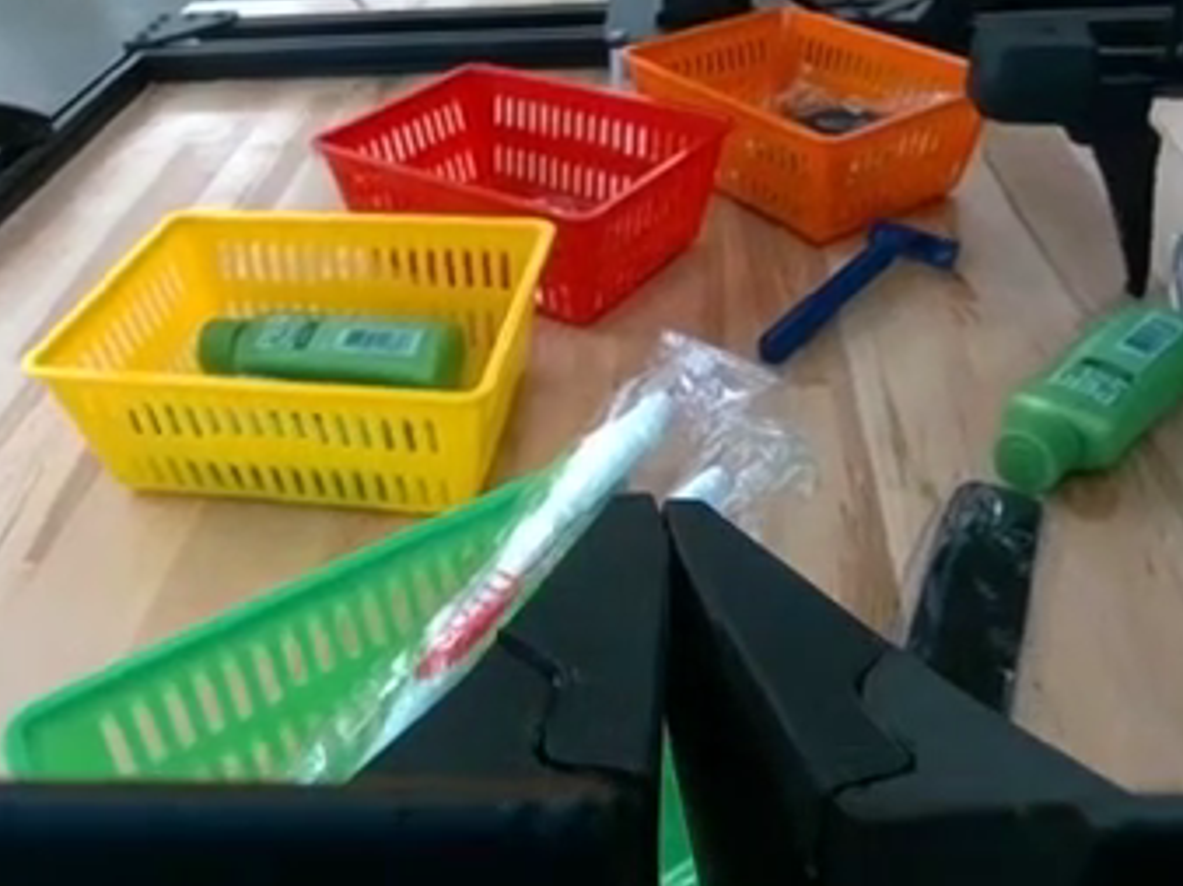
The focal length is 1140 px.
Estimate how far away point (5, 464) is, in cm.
41.1
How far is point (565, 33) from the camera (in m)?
0.729
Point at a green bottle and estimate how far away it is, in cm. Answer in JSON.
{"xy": [1125, 376], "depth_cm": 36.7}
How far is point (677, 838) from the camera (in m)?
0.217
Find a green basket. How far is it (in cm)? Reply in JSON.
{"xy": [208, 712], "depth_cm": 26.3}
